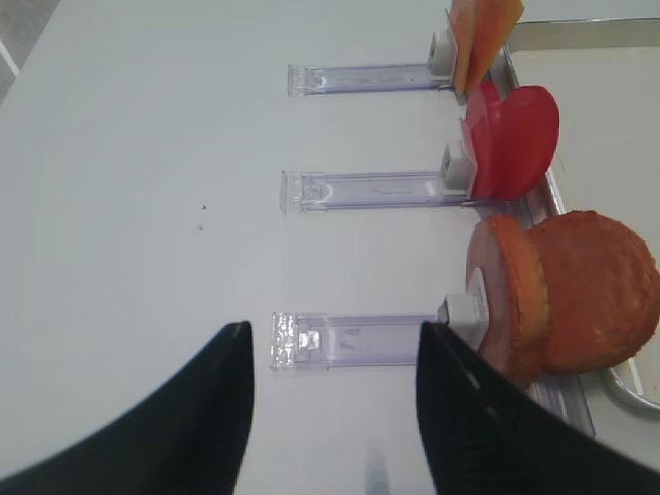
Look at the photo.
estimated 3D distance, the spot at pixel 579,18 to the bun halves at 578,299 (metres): 0.36
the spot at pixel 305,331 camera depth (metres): 0.33
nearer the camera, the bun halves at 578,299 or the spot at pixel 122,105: bun halves at 578,299
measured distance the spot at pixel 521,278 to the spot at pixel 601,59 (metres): 0.34
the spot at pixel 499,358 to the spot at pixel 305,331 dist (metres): 0.13
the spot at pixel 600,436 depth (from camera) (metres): 0.29
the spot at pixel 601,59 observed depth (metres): 0.48
